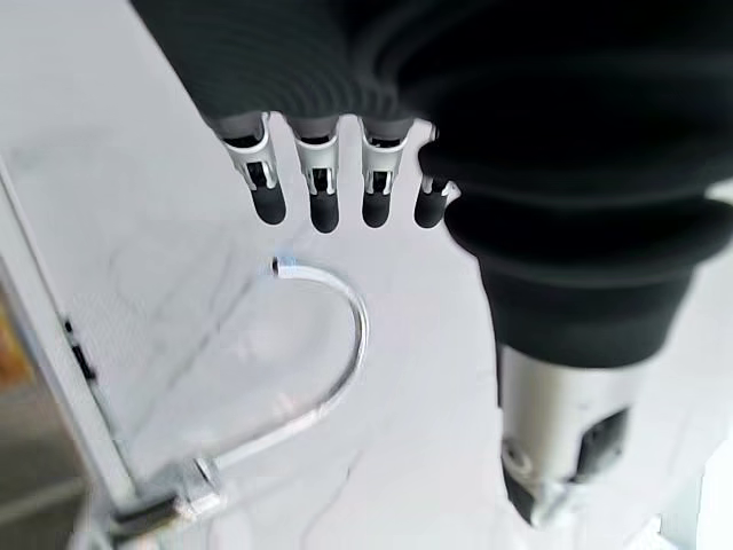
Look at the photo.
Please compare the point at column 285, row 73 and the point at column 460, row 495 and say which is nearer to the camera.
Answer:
the point at column 285, row 73
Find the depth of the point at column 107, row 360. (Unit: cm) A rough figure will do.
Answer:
39 cm
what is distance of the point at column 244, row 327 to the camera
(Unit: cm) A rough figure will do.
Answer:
47 cm
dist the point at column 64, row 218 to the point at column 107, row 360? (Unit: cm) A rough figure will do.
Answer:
16 cm
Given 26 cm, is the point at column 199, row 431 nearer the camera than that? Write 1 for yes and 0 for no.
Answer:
0
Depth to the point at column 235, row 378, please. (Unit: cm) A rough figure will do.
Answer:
47 cm
